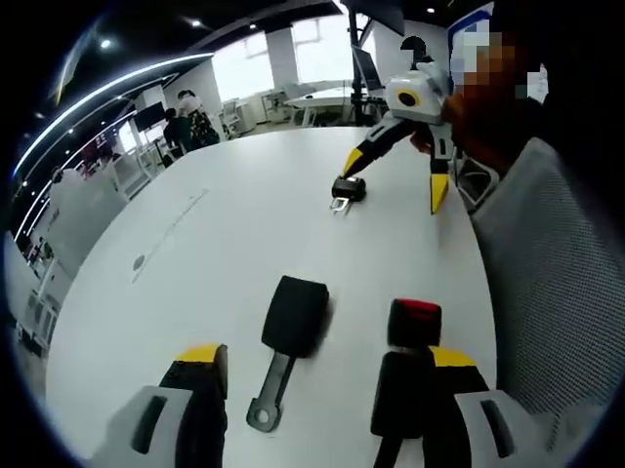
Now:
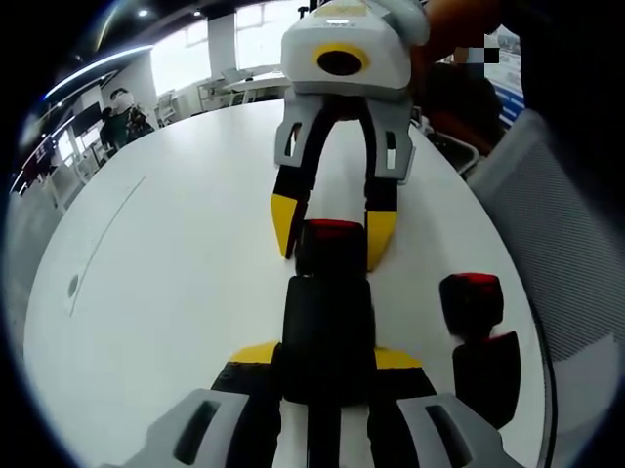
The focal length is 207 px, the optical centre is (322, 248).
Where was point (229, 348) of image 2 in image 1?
[239, 312]
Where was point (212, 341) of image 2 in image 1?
[230, 306]
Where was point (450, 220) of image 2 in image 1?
[433, 252]
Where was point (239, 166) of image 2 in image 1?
[278, 192]
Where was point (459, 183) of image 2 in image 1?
[462, 218]
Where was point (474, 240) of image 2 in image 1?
[451, 272]
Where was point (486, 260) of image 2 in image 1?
[458, 292]
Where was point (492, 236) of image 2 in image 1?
[477, 270]
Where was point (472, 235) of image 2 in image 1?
[451, 267]
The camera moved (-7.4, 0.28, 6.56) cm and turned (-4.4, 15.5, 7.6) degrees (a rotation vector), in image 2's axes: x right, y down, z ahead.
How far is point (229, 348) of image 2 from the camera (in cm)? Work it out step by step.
Match in image 1: (239, 312)
Lens distortion: too large to triangulate
Estimated depth: about 12.1 cm
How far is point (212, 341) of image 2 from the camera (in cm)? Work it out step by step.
Match in image 1: (230, 306)
Lens distortion: too large to triangulate
Estimated depth: about 12.2 cm
